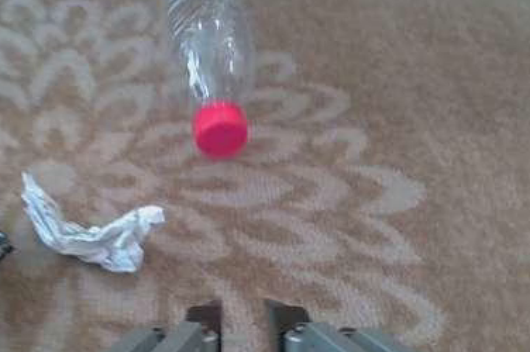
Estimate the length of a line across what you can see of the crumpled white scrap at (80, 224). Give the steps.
True size ≈ 6.3 cm
Edge pixels: (24, 210), (144, 241)
Size in pixels = √((144 − 24)² + (241 − 210)²) = 124 px
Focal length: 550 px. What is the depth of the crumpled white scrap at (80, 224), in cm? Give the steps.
Distance = focal length × true size ÷ size in pixels = 550 × 6.3 ÷ 124 = 27.9 cm
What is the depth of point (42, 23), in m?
0.429
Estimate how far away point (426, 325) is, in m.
0.282
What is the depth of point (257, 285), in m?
0.286
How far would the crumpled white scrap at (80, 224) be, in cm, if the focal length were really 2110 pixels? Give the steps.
Distance = focal length × true size ÷ size in pixels = 2110 × 6.3 ÷ 124 = 107.2 cm
